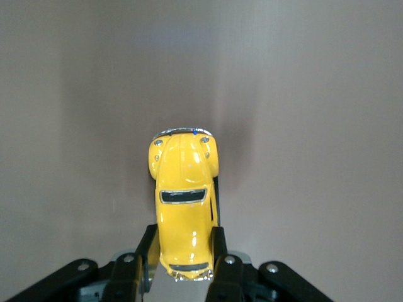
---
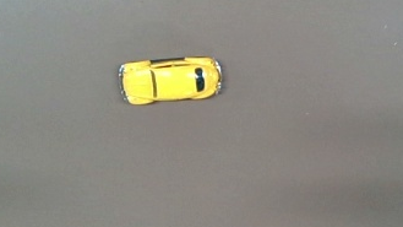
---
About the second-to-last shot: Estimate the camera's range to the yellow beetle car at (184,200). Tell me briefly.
The yellow beetle car at (184,200) is at a depth of 0.143m.

